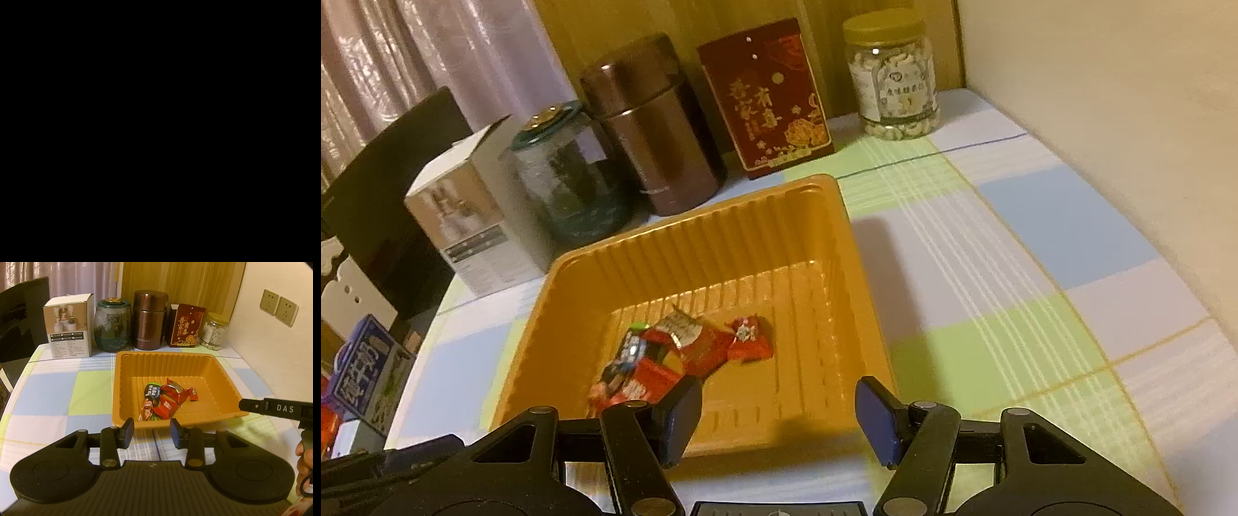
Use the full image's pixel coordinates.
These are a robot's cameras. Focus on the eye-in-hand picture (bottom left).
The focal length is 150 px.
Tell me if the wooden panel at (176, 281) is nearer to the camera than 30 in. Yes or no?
yes
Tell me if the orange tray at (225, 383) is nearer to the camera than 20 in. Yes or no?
yes
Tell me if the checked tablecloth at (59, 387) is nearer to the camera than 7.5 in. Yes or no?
no
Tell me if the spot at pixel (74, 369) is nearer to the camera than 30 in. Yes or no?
yes
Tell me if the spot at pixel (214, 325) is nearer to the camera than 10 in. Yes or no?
no
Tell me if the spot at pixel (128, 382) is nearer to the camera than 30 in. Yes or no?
yes
